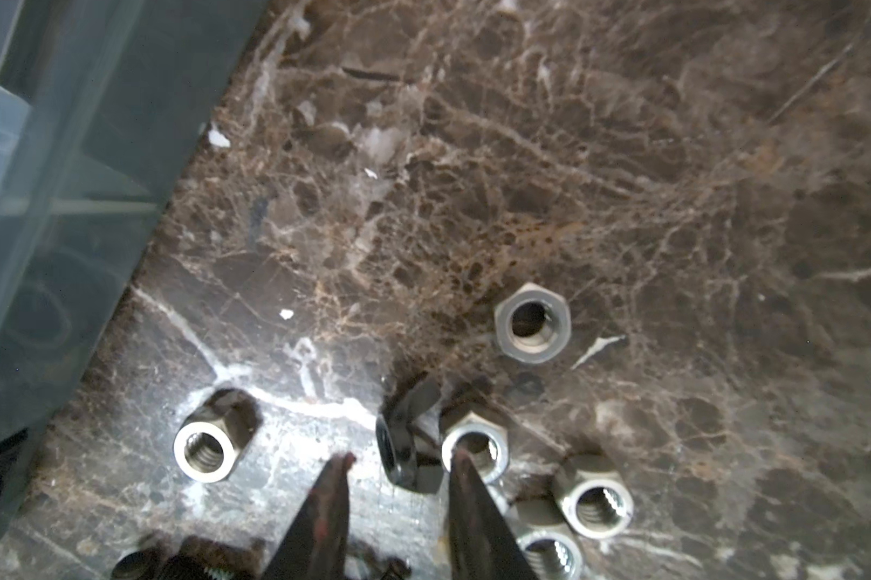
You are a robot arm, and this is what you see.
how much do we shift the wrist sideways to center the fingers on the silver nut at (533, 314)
Right: 4cm.
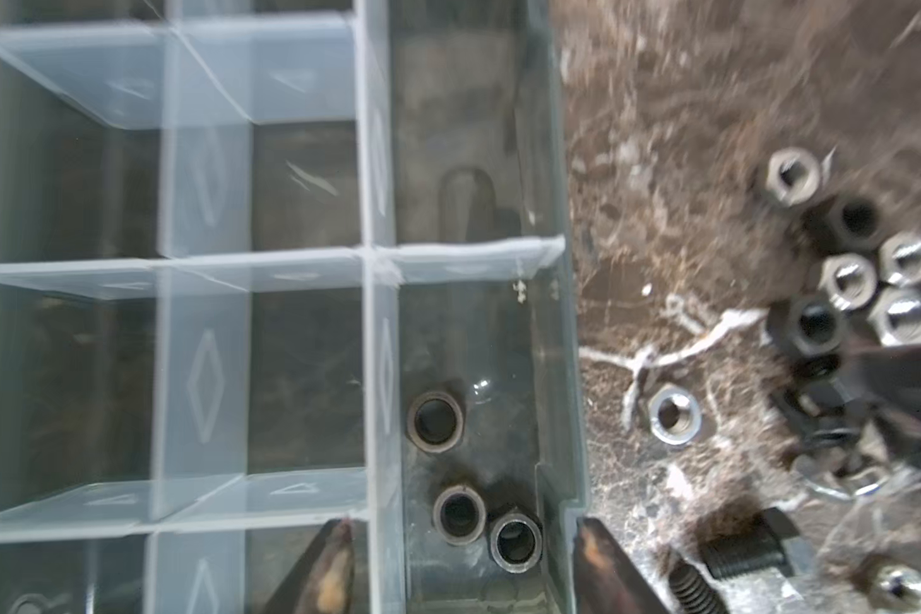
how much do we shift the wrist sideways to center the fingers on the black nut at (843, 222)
Right: 17cm.
